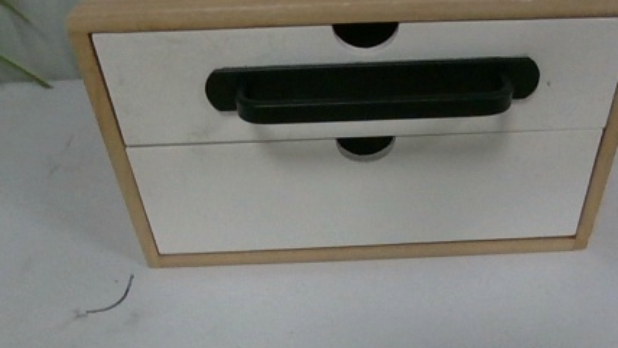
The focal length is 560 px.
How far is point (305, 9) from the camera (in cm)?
32.8
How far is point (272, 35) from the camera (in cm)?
33.1
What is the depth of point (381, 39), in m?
0.346
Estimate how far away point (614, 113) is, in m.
0.370
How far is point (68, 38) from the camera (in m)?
0.328
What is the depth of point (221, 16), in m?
0.326
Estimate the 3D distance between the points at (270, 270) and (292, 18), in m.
0.204
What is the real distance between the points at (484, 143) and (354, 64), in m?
0.106
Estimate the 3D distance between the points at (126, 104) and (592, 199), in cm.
33.4
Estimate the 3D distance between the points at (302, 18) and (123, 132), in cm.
14.3
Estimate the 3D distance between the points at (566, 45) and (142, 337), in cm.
34.8
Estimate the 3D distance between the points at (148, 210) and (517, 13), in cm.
28.3
